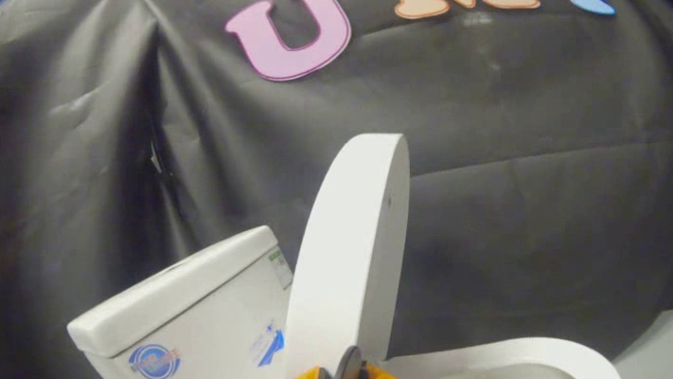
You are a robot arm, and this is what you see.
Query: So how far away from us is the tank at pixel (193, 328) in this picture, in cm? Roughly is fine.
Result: The camera is 25 cm from the tank at pixel (193, 328).
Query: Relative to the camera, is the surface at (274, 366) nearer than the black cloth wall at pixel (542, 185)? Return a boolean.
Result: true
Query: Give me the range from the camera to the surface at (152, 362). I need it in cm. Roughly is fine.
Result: It's 20 cm away.
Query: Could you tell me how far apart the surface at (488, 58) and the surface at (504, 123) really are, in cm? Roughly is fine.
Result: Roughly 16 cm in a straight line.
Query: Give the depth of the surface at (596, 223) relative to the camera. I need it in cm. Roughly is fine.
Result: 46 cm or so.
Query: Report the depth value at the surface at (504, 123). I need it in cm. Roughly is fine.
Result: It's roughly 53 cm from the lens.
